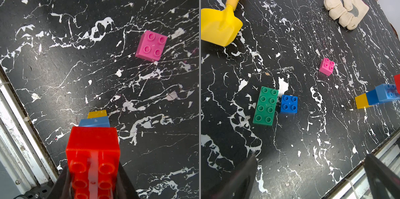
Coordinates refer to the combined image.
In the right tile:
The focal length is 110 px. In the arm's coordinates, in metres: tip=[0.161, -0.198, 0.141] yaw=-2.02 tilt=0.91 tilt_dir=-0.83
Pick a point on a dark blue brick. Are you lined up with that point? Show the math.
Dark blue brick: at (289, 104)
Going straight down, the gripper lands at: (281, 150)
Error right in the image ≈ 0.003 m
Error up in the image ≈ 0.076 m
Image right, in the arm's axes = (cos(yaw), sin(yaw)) = (cos(-2.02), sin(-2.02)) = (-0.434, -0.901)
Image up, in the arm's axes = (-sin(yaw), cos(yaw)) = (0.901, -0.434)
Move = error right × image right + error up × image up = 0.003 × (-0.434, -0.901) + 0.076 × (0.901, -0.434) = (0.067, -0.036) m
Target = tip + move = (0.161, -0.198) + (0.067, -0.036) = (0.228, -0.234) m
Length of the move = √(0.067² + (-0.036)²) = 0.076 m
Lined up (within 0.02 m)? 0.076 ≥ 0.02, so no
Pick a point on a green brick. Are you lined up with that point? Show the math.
Green brick: at (265, 105)
Going straight down, the gripper lands at: (281, 150)
Error right in the image ≈ -0.038 m
Error up in the image ≈ 0.069 m
Image right, in the arm's axes = (cos(yaw), sin(yaw)) = (cos(-2.02), sin(-2.02)) = (-0.434, -0.901)
Image up, in the arm's axes = (-sin(yaw), cos(yaw)) = (0.901, -0.434)
Move = error right × image right + error up × image up = -0.038 × (-0.434, -0.901) + 0.069 × (0.901, -0.434) = (0.079, 0.004) m
Target = tip + move = (0.161, -0.198) + (0.079, 0.004) = (0.240, -0.194) m
Length of the move = √(0.079² + 0.004²) = 0.079 m
Lined up (within 0.02 m)? 0.079 ≥ 0.02, so no
